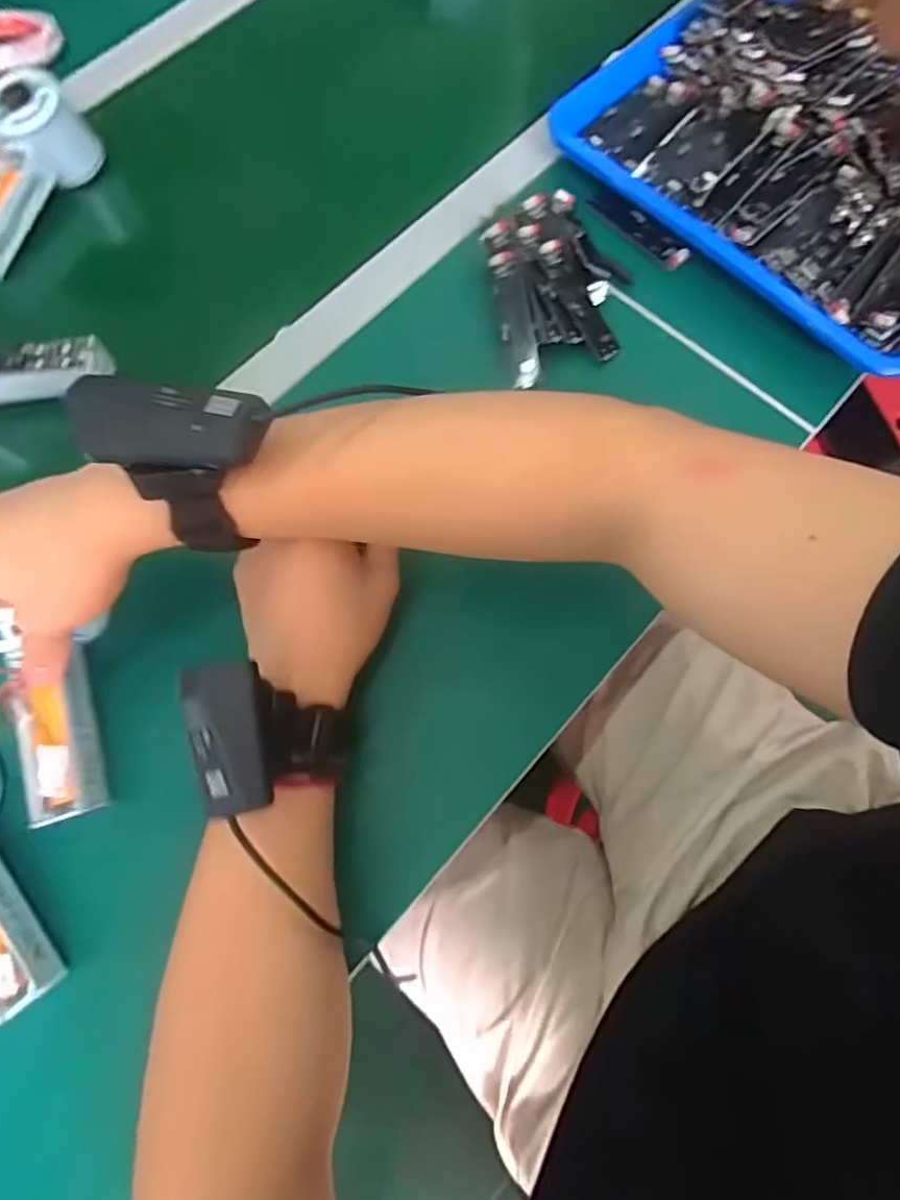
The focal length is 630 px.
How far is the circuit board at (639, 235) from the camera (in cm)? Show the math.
Opposite edges: (595, 193), (684, 265)
True size ≈ 8.7 cm
Apparent size = √((684 − 595)² + (265 − 193)²) = 114 px
Distance from the camera = focal length × true size ÷ apparent size = 630 × 8.7 ÷ 114 = 48.1 cm
